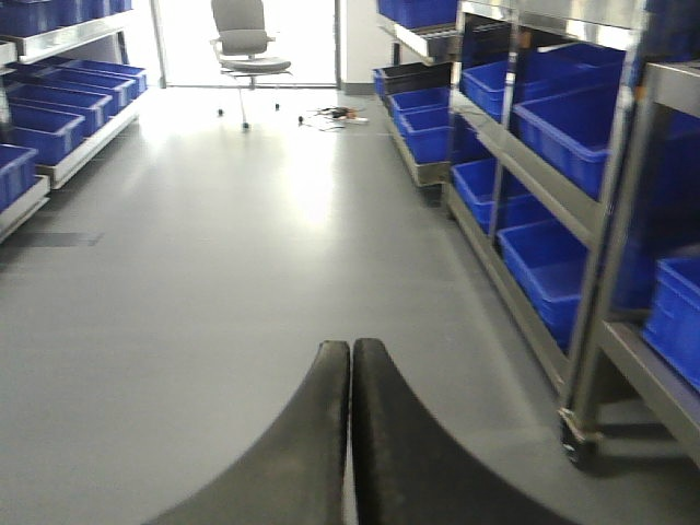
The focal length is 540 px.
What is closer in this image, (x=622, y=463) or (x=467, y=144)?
(x=622, y=463)

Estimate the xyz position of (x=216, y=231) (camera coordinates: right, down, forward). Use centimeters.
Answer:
(-58.5, -6.9, 243.0)

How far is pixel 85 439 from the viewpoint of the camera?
132.1cm

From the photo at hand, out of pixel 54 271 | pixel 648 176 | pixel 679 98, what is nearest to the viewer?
pixel 679 98

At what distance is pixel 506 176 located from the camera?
1.778m

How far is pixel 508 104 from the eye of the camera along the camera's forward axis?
168.8 centimetres

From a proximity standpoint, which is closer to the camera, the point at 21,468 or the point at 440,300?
the point at 21,468

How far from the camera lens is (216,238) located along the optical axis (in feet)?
7.743

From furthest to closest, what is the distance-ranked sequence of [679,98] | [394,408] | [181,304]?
[181,304] → [679,98] → [394,408]

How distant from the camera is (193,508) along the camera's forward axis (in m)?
0.061

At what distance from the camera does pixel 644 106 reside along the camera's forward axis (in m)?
0.930

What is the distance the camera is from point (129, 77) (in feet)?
12.391

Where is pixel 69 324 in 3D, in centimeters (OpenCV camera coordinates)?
(-89.6, 25.1, 177.0)

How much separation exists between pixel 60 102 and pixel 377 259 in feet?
7.243

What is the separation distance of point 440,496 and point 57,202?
3029 millimetres

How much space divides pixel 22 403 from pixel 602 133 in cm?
175.2

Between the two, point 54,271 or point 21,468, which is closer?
point 21,468

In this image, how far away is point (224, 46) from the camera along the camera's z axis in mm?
4234

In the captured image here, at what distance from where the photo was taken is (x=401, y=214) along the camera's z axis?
8.487 ft

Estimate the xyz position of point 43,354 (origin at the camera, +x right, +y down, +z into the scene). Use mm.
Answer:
(-898, 321, 1621)

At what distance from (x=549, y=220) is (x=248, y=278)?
1.084 meters

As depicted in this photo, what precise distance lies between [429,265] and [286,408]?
2.078 metres
